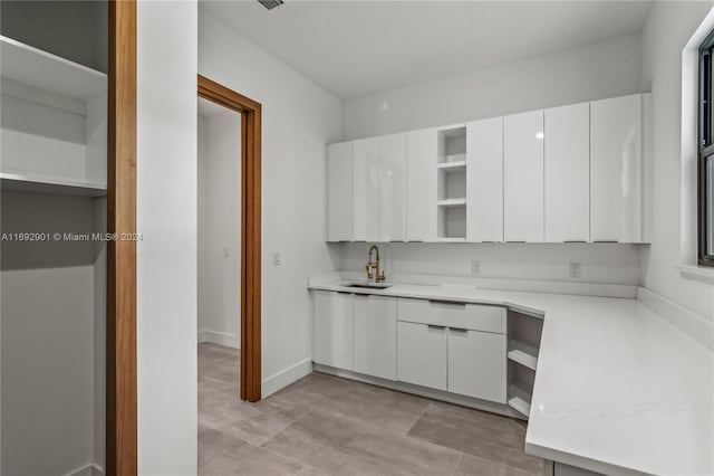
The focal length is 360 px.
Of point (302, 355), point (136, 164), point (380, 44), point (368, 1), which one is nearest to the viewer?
point (136, 164)

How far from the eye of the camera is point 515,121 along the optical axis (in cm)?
275

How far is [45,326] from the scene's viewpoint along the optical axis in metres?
1.52

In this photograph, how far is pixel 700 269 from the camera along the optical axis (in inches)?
58.9

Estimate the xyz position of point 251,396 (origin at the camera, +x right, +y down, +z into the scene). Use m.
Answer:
(-0.81, 1.22, 2.77)

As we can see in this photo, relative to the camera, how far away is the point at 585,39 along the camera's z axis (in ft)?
8.90

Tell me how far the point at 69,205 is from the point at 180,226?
495 mm

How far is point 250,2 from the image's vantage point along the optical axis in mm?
2264

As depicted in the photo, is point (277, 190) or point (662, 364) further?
point (277, 190)

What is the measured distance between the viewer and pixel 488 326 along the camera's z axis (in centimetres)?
259

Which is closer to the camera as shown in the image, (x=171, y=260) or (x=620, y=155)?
(x=171, y=260)

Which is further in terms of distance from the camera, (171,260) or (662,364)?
(171,260)

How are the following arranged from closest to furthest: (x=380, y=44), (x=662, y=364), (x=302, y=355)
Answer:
(x=662, y=364) < (x=380, y=44) < (x=302, y=355)

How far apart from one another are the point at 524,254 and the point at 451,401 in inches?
52.5

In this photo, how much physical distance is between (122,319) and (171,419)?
50cm

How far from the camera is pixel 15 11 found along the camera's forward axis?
140cm

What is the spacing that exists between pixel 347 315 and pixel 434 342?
0.81 metres

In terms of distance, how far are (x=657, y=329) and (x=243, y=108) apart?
2898 mm

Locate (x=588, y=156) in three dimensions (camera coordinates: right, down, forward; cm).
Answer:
(162, -57, 252)

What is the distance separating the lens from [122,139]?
1322 millimetres

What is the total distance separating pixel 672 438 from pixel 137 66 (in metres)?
1.92

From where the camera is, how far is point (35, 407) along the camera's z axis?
1.50m

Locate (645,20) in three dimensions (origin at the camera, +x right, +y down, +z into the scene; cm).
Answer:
(198, -149, 246)
